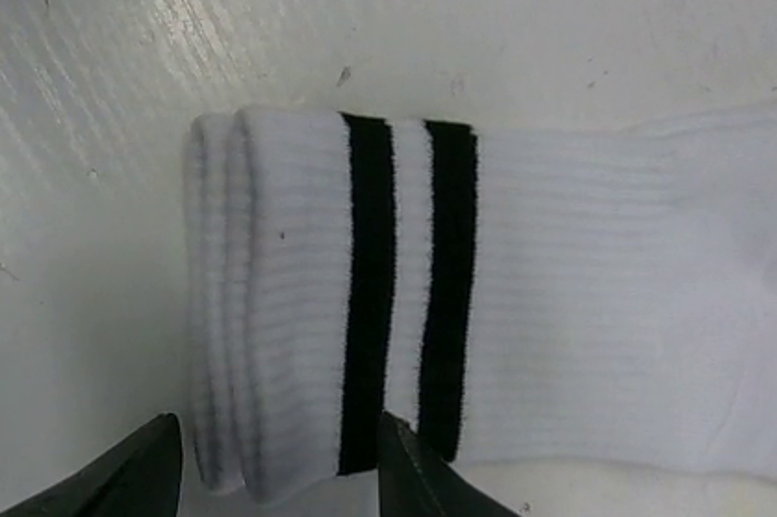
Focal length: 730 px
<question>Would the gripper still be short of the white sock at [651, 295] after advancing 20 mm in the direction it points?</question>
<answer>Yep.</answer>
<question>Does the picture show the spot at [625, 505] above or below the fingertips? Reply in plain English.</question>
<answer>The spot at [625, 505] appears below the fingertips in the picture.</answer>
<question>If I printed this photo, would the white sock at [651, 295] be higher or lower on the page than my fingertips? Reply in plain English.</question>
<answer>The white sock at [651, 295] is higher in the photo.</answer>
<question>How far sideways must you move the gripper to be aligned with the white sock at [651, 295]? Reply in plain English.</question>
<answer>From here, 86 mm right.</answer>
